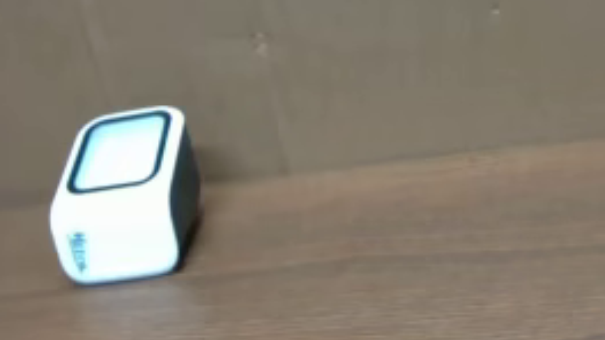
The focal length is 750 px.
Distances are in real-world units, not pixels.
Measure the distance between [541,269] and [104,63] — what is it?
0.41m

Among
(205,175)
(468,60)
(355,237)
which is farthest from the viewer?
(205,175)

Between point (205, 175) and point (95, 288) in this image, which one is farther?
point (205, 175)

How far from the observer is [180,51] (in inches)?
25.30

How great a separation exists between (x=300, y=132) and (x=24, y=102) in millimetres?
259

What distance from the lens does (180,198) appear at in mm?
561

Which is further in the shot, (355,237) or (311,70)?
(311,70)

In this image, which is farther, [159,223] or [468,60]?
[468,60]

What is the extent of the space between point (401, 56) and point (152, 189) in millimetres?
225

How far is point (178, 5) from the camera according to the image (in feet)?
2.05

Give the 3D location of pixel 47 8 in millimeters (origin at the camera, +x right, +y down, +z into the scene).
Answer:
(-217, -139, 654)

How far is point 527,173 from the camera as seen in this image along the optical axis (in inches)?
22.28

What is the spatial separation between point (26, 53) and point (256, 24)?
216 millimetres

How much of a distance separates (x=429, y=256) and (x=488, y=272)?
4.6 cm

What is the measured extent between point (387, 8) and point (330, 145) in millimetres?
130

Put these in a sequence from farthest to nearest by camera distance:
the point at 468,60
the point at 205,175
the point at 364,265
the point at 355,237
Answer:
the point at 205,175, the point at 468,60, the point at 355,237, the point at 364,265

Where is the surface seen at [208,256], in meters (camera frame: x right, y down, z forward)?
(-0.069, 0.064, 0.555)

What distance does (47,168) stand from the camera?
2.377ft

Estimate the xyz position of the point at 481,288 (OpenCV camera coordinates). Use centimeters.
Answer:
(10.8, 7.1, 44.2)

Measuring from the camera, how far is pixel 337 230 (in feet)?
1.79

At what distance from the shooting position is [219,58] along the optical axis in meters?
0.64

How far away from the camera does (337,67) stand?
2.032ft

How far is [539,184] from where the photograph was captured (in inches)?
21.51
